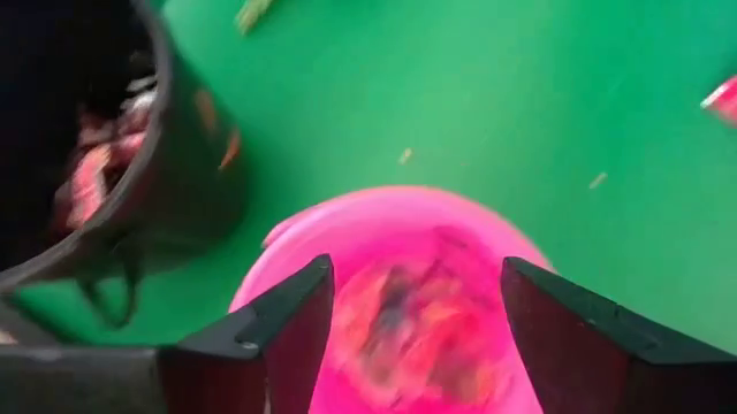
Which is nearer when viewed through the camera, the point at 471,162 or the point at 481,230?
the point at 481,230

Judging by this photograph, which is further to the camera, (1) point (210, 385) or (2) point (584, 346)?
(2) point (584, 346)

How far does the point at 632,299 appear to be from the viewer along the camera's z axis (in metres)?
0.253

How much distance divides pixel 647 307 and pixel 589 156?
112 millimetres

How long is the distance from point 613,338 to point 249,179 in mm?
278

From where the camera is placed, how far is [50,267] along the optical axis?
153 millimetres

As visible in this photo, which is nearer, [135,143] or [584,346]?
[584,346]

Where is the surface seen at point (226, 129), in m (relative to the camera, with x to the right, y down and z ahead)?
(-0.094, -0.052, 0.240)

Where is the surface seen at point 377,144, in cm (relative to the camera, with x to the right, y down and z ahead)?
(0.4, -5.2, 29.6)

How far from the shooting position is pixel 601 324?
6.5 centimetres

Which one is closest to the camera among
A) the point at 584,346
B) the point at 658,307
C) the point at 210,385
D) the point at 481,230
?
the point at 210,385

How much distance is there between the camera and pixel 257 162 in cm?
30.3

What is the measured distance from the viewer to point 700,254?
10.04 inches

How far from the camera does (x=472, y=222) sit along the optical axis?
164 millimetres

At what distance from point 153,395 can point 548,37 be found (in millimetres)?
352

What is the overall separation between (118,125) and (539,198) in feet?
1.038

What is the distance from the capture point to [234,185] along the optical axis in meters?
0.254

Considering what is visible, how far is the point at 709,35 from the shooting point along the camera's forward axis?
0.290 meters

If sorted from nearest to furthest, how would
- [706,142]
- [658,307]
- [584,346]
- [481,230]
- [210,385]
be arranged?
[210,385], [584,346], [481,230], [658,307], [706,142]

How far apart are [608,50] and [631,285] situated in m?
0.185

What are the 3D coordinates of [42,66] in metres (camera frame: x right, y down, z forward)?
(-0.216, -0.094, 0.241)

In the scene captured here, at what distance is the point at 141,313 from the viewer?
28.5 centimetres

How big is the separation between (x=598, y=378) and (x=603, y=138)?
0.268 meters
